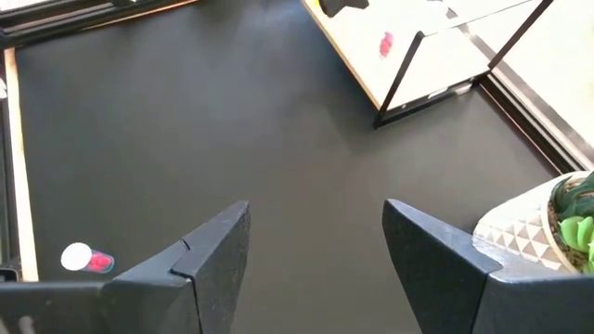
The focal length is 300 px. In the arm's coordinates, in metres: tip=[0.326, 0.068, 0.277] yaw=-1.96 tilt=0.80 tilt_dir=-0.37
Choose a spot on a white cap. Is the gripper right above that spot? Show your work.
White cap: pixel (77, 254)
Spot straight below the gripper: (311, 283)
Error right in the image ≈ -0.248 m
Error up in the image ≈ 0.023 m
Image right, in the arm's axes = (cos(yaw), sin(yaw)) = (cos(-1.96), sin(-1.96)) = (-0.379, -0.925)
Image up, in the arm's axes = (-sin(yaw), cos(yaw)) = (0.925, -0.379)
Move = error right × image right + error up × image up = -0.248 × (-0.379, -0.925) + 0.023 × (0.925, -0.379) = (0.115, 0.221) m
New position = tip + move = (0.326, 0.068) + (0.115, 0.221) = (0.441, 0.289) m
Length of the move = √(0.115² + 0.221²) = 0.249 m
Lined up (within 0.02 m)? 0.249 ≥ 0.02, so no
